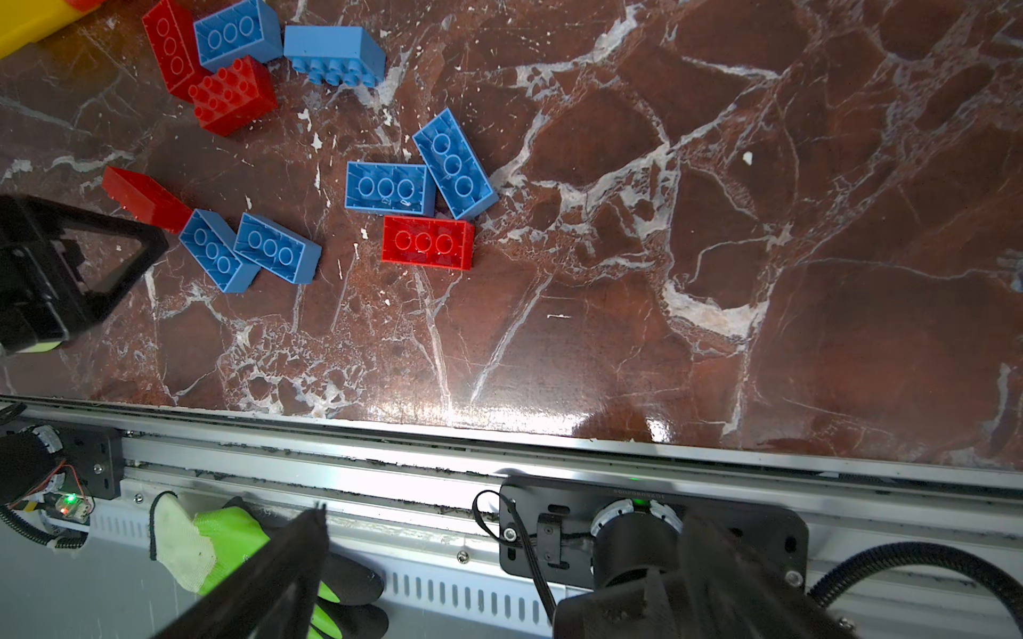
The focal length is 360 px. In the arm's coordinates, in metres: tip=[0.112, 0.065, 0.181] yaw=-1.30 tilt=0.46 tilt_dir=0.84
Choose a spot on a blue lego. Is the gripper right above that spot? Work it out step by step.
Blue lego: at (240, 32)
Going straight down, the gripper lands at: (556, 373)
Gap right in the image ~ -0.244 m
Gap up in the image ~ 0.245 m
Image right, in the arm's axes = (cos(yaw), sin(yaw)) = (cos(-1.30), sin(-1.30)) = (0.267, -0.964)
Image up, in the arm's axes = (-sin(yaw), cos(yaw)) = (0.964, 0.267)
Move = gap right * image right + gap up * image up = -0.244 * (0.267, -0.964) + 0.245 * (0.964, 0.267) = (0.171, 0.301) m
New position = tip + move = (0.112, 0.065) + (0.171, 0.301) = (0.283, 0.366) m
Length of the move = sqrt(0.171**2 + 0.301**2) = 0.346 m
Lined up (within 0.02 m)? 0.346 >= 0.02, so no
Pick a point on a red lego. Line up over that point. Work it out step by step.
Red lego: at (421, 240)
Going straight down, the gripper lands at: (556, 373)
Gap right in the image ~ -0.096 m
Gap up in the image ~ 0.090 m
Image right, in the arm's axes = (cos(yaw), sin(yaw)) = (cos(-1.30), sin(-1.30)) = (0.267, -0.964)
Image up, in the arm's axes = (-sin(yaw), cos(yaw)) = (0.964, 0.267)
Move = gap right * image right + gap up * image up = -0.096 * (0.267, -0.964) + 0.090 * (0.964, 0.267) = (0.061, 0.117) m
New position = tip + move = (0.112, 0.065) + (0.061, 0.117) = (0.173, 0.182) m
Length of the move = sqrt(0.061**2 + 0.117**2) = 0.132 m
Lined up before the move (within 0.02 m)? 0.132 >= 0.02, so no
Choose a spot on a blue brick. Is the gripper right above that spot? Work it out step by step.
Blue brick: at (453, 163)
Going straight down, the gripper lands at: (556, 373)
Gap right in the image ~ -0.072 m
Gap up in the image ~ 0.140 m
Image right, in the arm's axes = (cos(yaw), sin(yaw)) = (cos(-1.30), sin(-1.30)) = (0.267, -0.964)
Image up, in the arm's axes = (-sin(yaw), cos(yaw)) = (0.964, 0.267)
Move = gap right * image right + gap up * image up = -0.072 * (0.267, -0.964) + 0.140 * (0.964, 0.267) = (0.116, 0.107) m
New position = tip + move = (0.112, 0.065) + (0.116, 0.107) = (0.228, 0.172) m
Length of the move = sqrt(0.116**2 + 0.107**2) = 0.158 m
Lined up (within 0.02 m)? 0.158 >= 0.02, so no
